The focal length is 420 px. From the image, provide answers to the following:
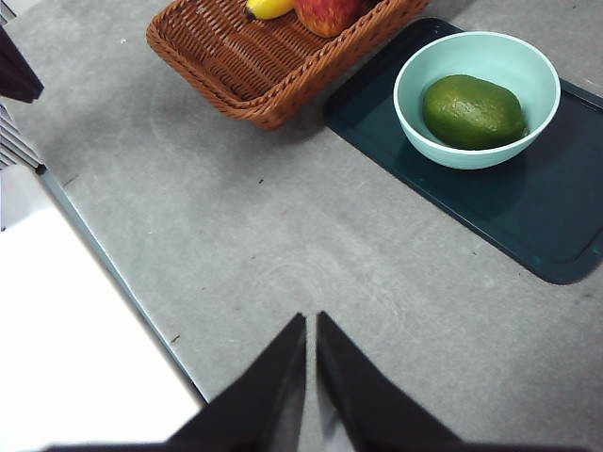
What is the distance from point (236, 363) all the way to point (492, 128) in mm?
264

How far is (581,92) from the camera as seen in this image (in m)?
0.367

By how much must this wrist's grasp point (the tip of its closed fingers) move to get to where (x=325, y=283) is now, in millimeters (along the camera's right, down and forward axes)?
(12, 18, 220)

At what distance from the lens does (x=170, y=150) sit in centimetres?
44.1

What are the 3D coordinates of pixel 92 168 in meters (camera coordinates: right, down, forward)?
(-0.229, -0.060, 0.453)

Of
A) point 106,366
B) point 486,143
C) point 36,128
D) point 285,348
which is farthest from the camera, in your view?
point 36,128

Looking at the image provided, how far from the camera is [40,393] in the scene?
1.153ft

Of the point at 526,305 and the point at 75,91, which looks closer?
the point at 526,305

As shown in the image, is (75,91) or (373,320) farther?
(75,91)

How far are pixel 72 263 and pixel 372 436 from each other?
0.410 m

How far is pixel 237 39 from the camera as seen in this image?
472 millimetres

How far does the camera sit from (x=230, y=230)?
38.4 centimetres

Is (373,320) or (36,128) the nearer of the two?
(373,320)

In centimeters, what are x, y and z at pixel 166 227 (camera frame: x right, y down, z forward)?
(-13.4, 0.3, 40.0)

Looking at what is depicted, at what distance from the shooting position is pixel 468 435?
0.280 metres

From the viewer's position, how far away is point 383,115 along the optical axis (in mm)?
402

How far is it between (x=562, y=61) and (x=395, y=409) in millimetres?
425

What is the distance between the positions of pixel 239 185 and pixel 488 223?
22.1cm

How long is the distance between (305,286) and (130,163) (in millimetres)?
238

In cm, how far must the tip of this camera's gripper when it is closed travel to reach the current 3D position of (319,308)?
21.6

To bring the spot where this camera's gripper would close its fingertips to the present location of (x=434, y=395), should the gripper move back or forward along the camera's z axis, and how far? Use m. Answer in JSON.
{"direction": "forward", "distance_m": 0.171}

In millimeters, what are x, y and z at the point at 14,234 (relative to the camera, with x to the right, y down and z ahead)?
(-298, 10, 432)

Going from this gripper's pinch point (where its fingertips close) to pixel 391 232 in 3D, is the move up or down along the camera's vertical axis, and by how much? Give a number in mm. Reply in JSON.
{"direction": "up", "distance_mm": 23}

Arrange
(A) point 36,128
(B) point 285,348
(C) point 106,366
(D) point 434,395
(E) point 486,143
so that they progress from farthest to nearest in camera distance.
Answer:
1. (A) point 36,128
2. (C) point 106,366
3. (E) point 486,143
4. (D) point 434,395
5. (B) point 285,348

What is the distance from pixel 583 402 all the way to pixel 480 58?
0.268 meters

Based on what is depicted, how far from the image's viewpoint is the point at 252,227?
38.1 cm

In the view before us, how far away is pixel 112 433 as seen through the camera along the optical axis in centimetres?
32.4
